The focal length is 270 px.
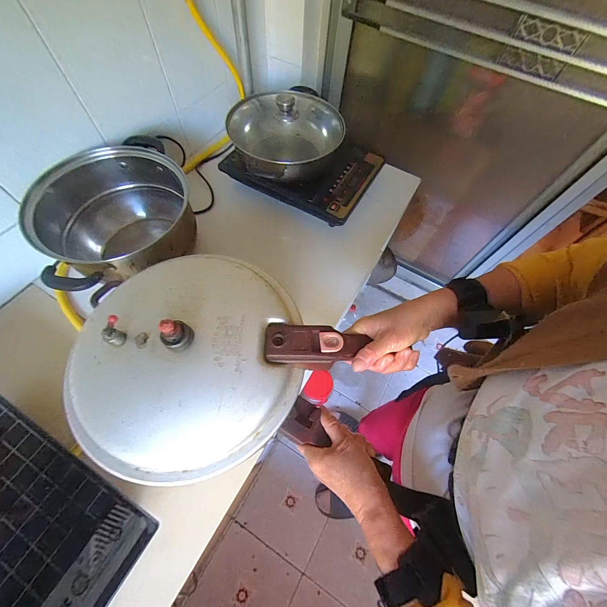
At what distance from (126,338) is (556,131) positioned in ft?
3.723

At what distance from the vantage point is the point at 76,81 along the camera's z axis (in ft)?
1.606

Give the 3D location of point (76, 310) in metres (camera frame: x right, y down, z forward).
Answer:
(-0.441, 0.014, 0.528)

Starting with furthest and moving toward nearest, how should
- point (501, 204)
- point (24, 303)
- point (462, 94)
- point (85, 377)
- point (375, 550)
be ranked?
point (501, 204) > point (462, 94) > point (24, 303) > point (85, 377) > point (375, 550)

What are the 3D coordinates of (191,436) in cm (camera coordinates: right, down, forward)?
(-11.7, 13.9, 28.4)

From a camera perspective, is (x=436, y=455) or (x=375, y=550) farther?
(x=436, y=455)

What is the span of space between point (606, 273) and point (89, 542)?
1.982 feet

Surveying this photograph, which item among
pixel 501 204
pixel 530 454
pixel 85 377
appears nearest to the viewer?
pixel 530 454

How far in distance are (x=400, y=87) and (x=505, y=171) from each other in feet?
1.461

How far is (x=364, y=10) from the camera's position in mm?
776

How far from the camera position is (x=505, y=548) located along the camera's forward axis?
0.177 m

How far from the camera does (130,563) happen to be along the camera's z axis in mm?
328

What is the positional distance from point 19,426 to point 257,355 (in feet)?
1.232

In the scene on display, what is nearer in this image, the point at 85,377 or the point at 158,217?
the point at 85,377

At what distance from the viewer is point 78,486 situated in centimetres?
36.1

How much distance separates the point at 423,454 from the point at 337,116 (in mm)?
721

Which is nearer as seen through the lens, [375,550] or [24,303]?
[375,550]

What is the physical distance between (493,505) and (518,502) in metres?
0.022

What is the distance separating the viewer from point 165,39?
601mm

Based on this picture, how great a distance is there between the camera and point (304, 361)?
1.057 ft

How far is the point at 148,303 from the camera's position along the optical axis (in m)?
0.331

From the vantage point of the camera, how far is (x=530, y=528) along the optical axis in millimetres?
168

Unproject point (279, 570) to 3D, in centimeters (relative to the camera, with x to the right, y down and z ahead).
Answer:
(-8.4, 92.2, 93.6)
